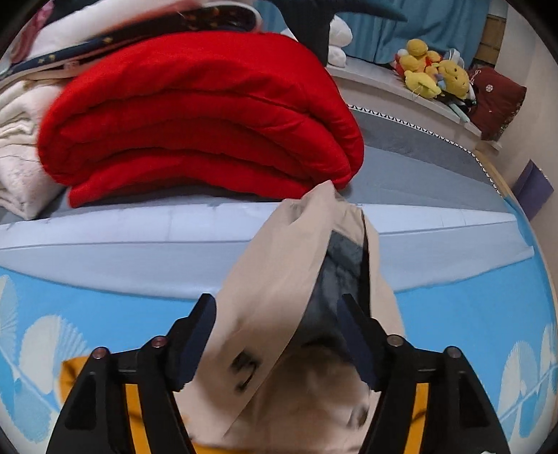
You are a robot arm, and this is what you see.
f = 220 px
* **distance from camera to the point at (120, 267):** 244 mm.
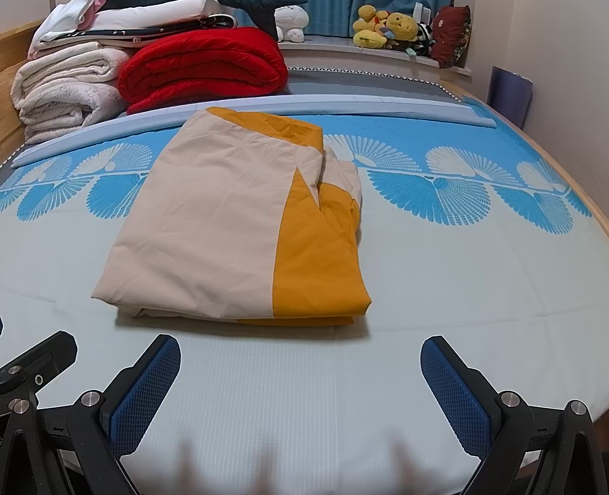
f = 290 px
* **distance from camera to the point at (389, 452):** 207 mm.
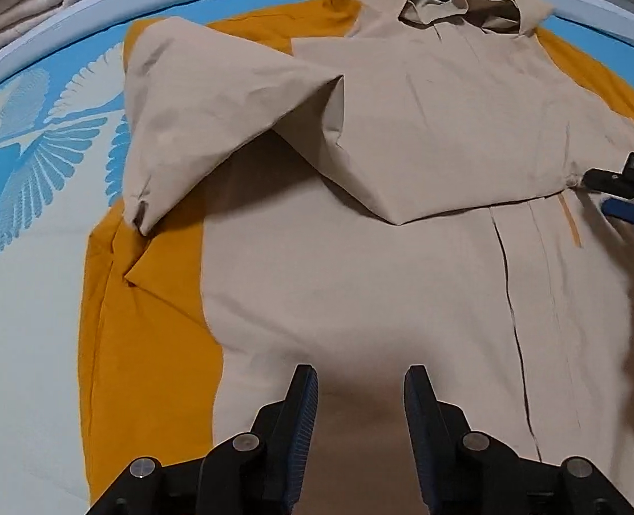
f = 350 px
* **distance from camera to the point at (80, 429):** 195 mm.
